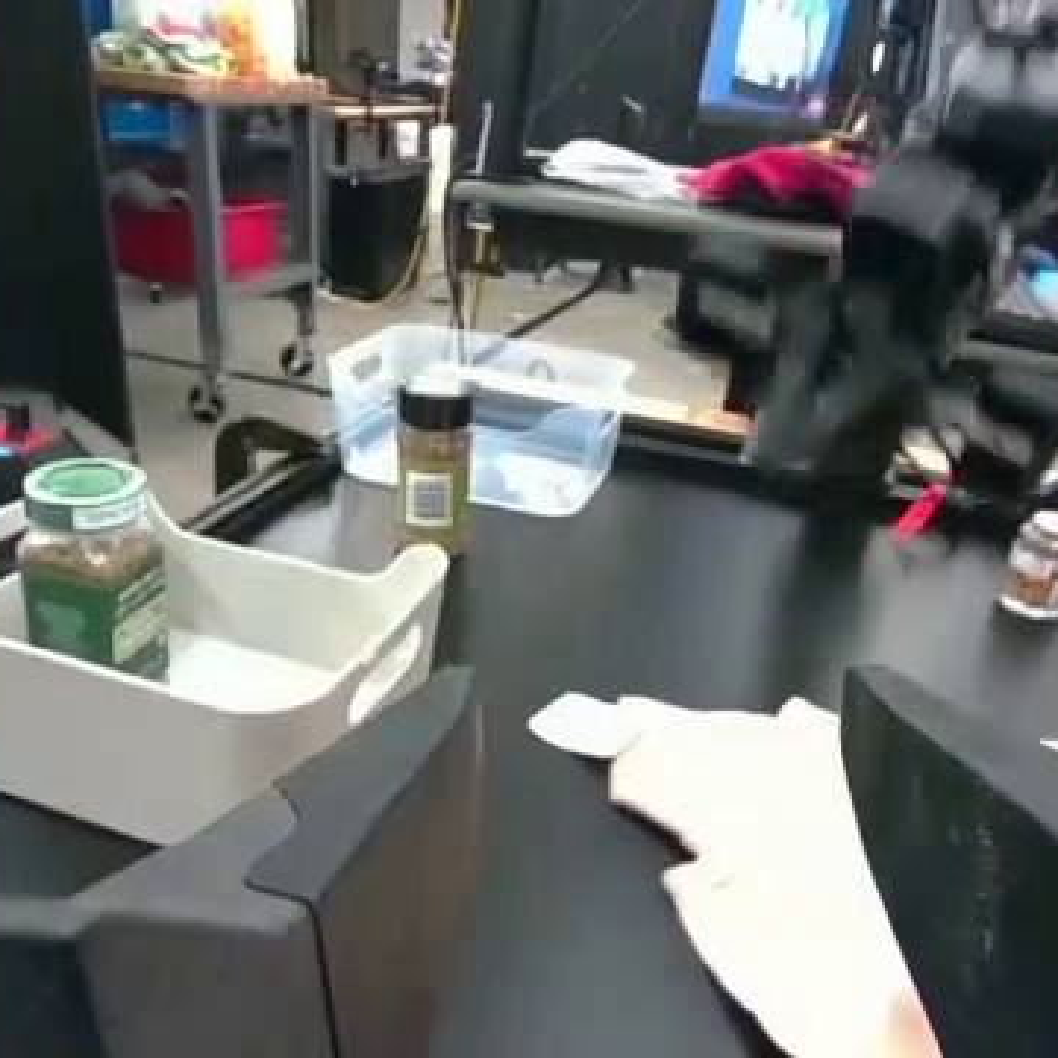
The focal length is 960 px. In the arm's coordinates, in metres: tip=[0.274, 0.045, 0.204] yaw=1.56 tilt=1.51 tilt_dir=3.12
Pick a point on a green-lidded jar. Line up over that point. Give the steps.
Green-lidded jar: pixel (89, 553)
Where the gripper would land: below the picture
Gap right in the picture ~ -0.193 m
Gap up in the picture ~ 0.249 m
Picture right, in the arm's axes = (cos(yaw), sin(yaw)) = (cos(1.56), sin(1.56)) = (0.011, 1.000)
Picture up, in the arm's axes = (-sin(yaw), cos(yaw)) = (-1.000, 0.011)
Move = gap right * picture right + gap up * picture up = -0.193 * (0.011, 1.000) + 0.249 * (-1.000, 0.011) = (-0.251, -0.190) m
Target = tip + move = (0.274, 0.045) + (-0.251, -0.190) = (0.023, -0.145) m
Length of the move = sqrt((-0.251)**2 + (-0.190)**2) = 0.315 m
Already lined up (within 0.02 m)? 0.315 >= 0.02, so no
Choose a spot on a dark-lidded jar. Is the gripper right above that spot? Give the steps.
Dark-lidded jar: pixel (436, 398)
Where the gripper would land: below the picture
Gap right in the picture ~ -0.081 m
Gap up in the picture ~ 0.429 m
Picture right, in the arm's axes = (cos(yaw), sin(yaw)) = (cos(1.56), sin(1.56)) = (0.011, 1.000)
Picture up, in the arm's axes = (-sin(yaw), cos(yaw)) = (-1.000, 0.011)
Move = gap right * picture right + gap up * picture up = -0.081 * (0.011, 1.000) + 0.429 * (-1.000, 0.011) = (-0.430, -0.076) m
Target = tip + move = (0.274, 0.045) + (-0.430, -0.076) = (-0.156, -0.031) m
Length of the move = sqrt((-0.430)**2 + (-0.076)**2) = 0.437 m
Lined up (within 0.02 m)? 0.437 >= 0.02, so no
